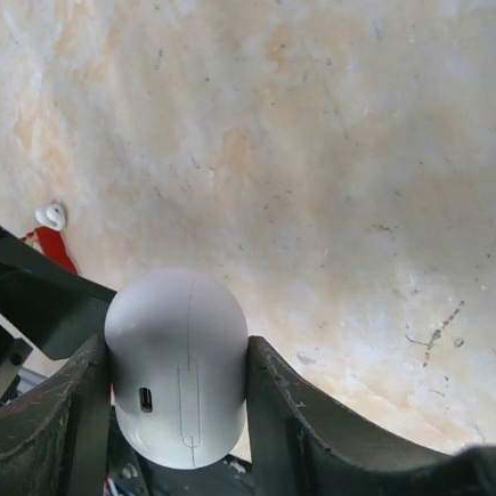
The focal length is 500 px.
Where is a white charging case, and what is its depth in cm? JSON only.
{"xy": [178, 343], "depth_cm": 12.4}
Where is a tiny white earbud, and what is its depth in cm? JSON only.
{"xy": [51, 216], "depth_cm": 37.2}
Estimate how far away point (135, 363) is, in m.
0.13
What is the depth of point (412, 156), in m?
0.16
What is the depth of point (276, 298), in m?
0.23
